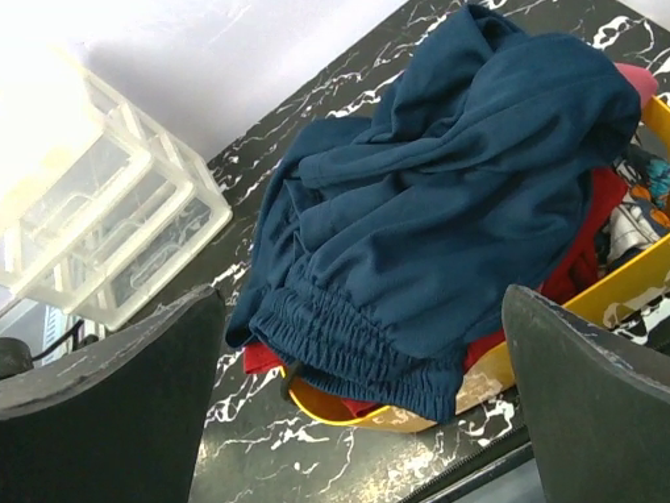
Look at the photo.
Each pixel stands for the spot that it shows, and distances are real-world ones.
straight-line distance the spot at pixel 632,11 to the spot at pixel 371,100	30.0 centimetres
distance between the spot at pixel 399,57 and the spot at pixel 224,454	50.7 centimetres
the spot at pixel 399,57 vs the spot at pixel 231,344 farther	the spot at pixel 399,57
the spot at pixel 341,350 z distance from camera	28.4 centimetres
